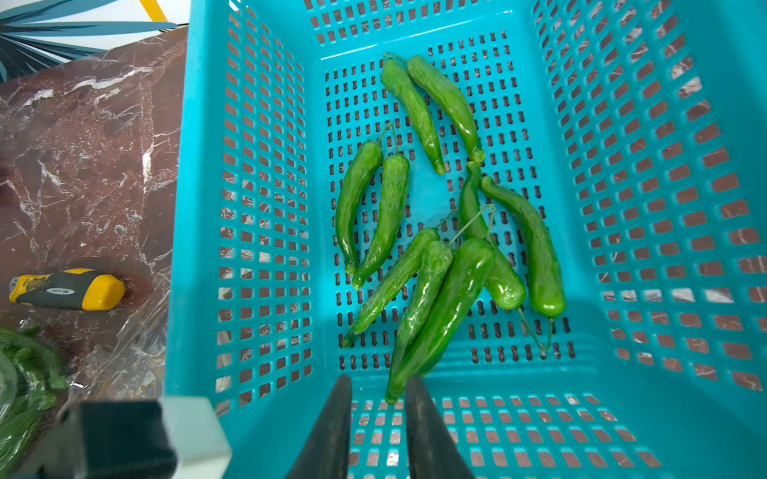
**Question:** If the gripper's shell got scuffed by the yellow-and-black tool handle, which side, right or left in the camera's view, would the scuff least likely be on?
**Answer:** Right

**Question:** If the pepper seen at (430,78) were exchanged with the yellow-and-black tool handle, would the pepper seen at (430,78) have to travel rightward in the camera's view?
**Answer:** No

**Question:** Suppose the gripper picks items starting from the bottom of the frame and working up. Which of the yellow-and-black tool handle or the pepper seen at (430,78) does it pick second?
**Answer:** The pepper

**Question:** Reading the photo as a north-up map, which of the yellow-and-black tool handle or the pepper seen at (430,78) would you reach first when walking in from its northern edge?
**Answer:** The pepper

